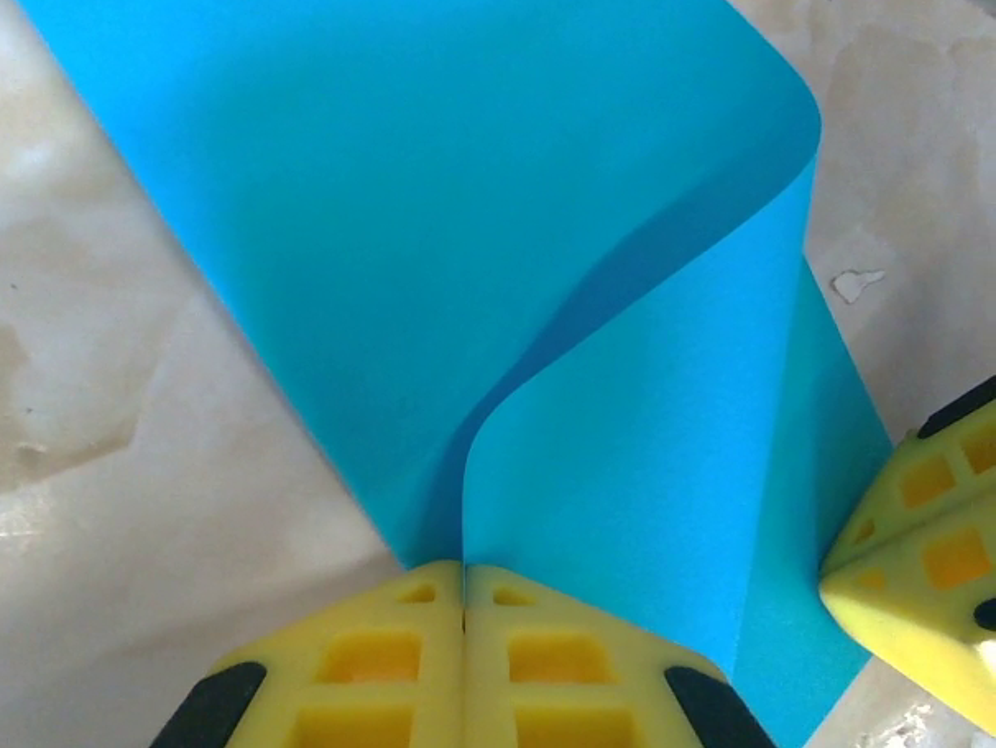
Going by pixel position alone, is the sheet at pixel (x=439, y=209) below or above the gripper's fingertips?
above
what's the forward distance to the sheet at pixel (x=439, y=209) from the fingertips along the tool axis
2.7 cm
